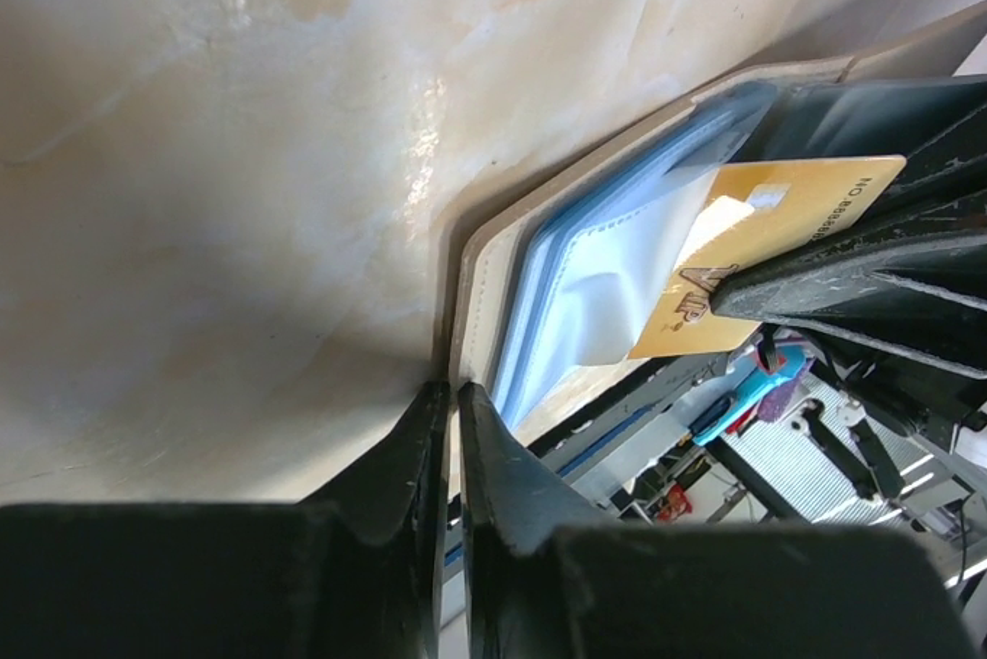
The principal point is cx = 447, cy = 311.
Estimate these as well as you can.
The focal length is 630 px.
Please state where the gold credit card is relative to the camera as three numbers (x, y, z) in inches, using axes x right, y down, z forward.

(3.0, -1.0, 5.6)

